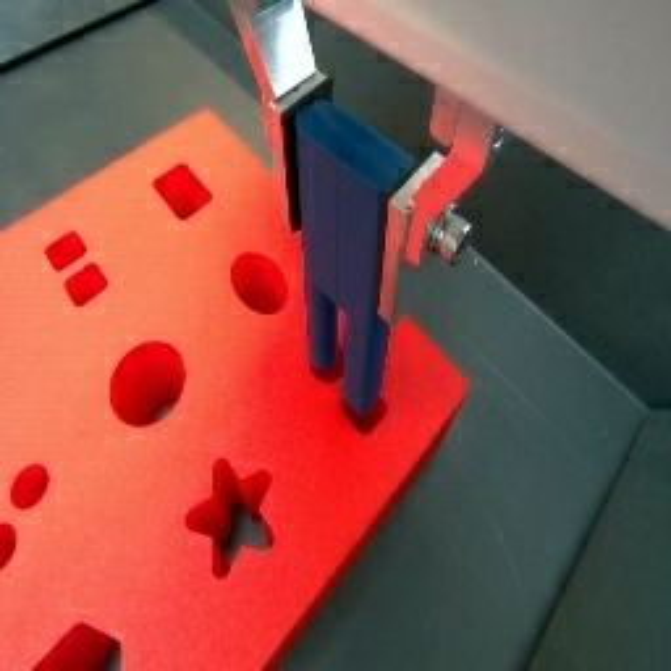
Which is nearer to the camera, would you say: point [38, 480] or the star at [234, 517]? Comparing how far point [38, 480] and the star at [234, 517] are from the camera, the nearer is point [38, 480].
Which is nearer to the camera, would you say: point [591, 391] or point [294, 462]? Comparing how far point [591, 391] and point [294, 462] are from the camera, the nearer is point [294, 462].
Which is nearer to the camera, would you say: point [268, 397] or point [245, 74]? Comparing how far point [268, 397] and point [245, 74] are from the camera, the nearer is point [268, 397].
